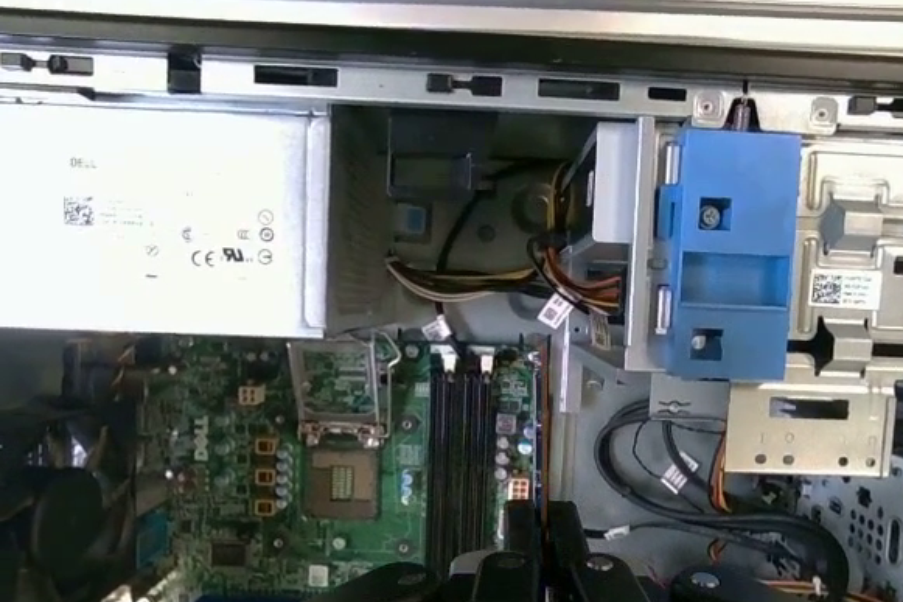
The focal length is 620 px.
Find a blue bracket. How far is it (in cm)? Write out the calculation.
Location: (726, 220)
Endpoints: (716, 378), (733, 131)
Size in the image = √((733 - 716)² + (378 - 131)²) = 248 px
Actual size ≈ 8.2 cm
Distance = focal length · actual size / size in the image = 620 · 8.2 / 248 = 20.5 cm
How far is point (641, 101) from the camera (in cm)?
20.3
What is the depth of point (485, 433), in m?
0.36
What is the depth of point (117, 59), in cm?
19.8
